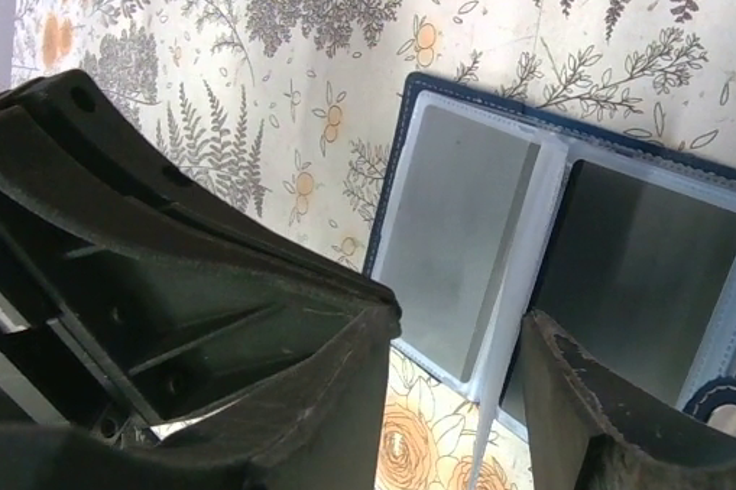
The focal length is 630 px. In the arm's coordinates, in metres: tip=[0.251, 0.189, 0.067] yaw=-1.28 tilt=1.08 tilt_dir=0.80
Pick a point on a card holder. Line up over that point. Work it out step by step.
Card holder: at (551, 216)
Going straight down, the gripper lands at: (571, 305)
Error right in the image ~ -0.007 m
Error up in the image ~ 0.027 m
Image right, in the arm's axes = (cos(yaw), sin(yaw)) = (cos(-1.28), sin(-1.28)) = (0.287, -0.958)
Image up, in the arm's axes = (-sin(yaw), cos(yaw)) = (0.958, 0.287)
Move = error right * image right + error up * image up = -0.007 * (0.287, -0.958) + 0.027 * (0.958, 0.287) = (0.024, 0.014) m
Target = tip + move = (0.251, 0.189) + (0.024, 0.014) = (0.275, 0.203) m
Distance to move = sqrt(0.024**2 + 0.014**2) = 0.028 m
Lined up before the move (within 0.02 m)? 0.028 >= 0.02, so no
